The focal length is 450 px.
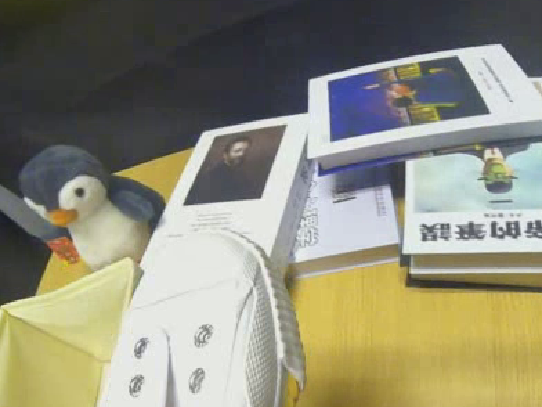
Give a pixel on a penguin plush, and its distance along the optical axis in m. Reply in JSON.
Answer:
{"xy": [85, 202], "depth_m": 0.486}

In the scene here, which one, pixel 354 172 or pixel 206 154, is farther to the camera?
pixel 206 154

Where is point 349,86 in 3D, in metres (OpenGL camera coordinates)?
(0.091, 0.162, -0.518)

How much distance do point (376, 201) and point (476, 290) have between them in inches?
5.71

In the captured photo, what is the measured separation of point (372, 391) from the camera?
35.4 cm

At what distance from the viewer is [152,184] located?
77.9cm

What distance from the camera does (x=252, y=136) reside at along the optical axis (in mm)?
581

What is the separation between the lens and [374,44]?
654 millimetres

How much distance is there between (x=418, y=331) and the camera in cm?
37.6

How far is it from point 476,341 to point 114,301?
1.060 ft

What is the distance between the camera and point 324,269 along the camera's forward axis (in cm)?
46.2

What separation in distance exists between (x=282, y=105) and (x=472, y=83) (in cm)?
37.9

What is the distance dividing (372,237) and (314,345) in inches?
5.22

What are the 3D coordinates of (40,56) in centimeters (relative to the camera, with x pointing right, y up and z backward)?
(-39.0, 33.0, -70.6)

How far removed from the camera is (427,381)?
33.8 centimetres

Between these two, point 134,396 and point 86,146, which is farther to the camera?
point 86,146

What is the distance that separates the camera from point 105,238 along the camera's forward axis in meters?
0.53

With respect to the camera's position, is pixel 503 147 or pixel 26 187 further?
pixel 26 187

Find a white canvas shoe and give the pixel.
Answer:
[188,382]
